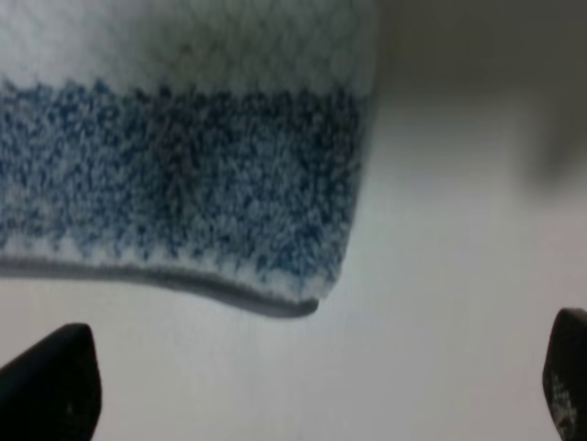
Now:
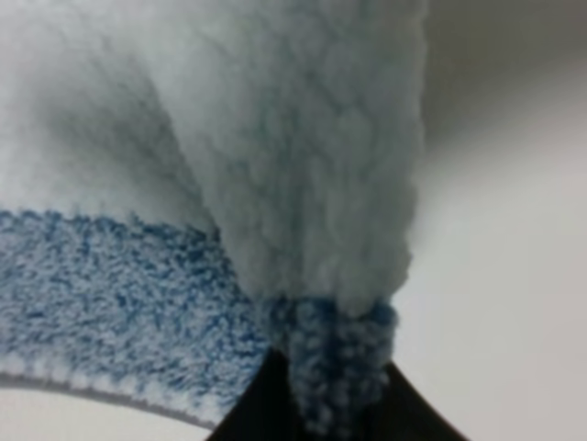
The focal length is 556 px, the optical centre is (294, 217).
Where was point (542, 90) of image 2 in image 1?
out of view
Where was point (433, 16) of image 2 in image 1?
out of view
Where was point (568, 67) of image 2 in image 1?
out of view
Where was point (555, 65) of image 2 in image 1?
out of view
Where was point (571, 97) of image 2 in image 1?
out of view
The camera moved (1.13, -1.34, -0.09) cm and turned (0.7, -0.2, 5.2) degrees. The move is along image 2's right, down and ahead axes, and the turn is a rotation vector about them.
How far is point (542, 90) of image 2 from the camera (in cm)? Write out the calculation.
In image 1: out of view, so can't triangulate
Depth by eye: about 14.9 cm
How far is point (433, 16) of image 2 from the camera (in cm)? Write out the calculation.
In image 1: out of view, so can't triangulate
Depth by eye: about 14.2 cm
